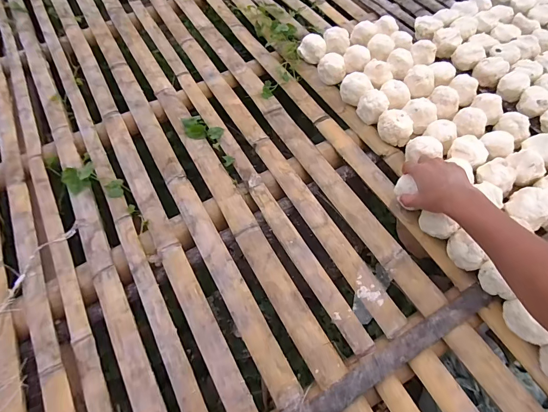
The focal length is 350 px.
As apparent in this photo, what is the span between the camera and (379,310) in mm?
567

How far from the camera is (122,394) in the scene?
0.57 meters

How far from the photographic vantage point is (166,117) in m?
0.87

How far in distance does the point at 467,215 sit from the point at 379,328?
0.23 meters

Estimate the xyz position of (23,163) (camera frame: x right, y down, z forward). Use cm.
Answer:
(-55.1, -10.2, 84.9)

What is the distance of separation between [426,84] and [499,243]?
1.568 ft

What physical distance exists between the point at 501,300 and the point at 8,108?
3.901 ft

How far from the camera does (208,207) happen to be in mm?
717

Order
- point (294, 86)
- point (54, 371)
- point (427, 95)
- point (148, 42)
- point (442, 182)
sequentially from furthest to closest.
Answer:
point (148, 42), point (294, 86), point (427, 95), point (54, 371), point (442, 182)

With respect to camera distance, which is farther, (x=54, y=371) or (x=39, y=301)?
(x=39, y=301)

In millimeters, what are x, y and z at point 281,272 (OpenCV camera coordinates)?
(18, 115, 622)

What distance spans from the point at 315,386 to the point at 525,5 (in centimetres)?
106.7

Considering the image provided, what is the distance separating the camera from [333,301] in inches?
23.05

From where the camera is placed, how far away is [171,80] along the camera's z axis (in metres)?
0.93

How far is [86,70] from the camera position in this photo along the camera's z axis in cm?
99.4

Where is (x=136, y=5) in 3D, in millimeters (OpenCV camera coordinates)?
(-430, -644, 1128)

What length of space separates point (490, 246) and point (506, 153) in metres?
0.31

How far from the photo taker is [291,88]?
0.85 meters

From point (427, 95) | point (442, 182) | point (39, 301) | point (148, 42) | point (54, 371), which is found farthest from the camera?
point (148, 42)

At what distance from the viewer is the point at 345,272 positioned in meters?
0.61

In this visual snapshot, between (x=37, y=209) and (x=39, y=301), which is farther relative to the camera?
(x=37, y=209)

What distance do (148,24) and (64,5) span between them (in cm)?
32.0

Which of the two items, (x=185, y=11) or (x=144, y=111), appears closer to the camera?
(x=144, y=111)
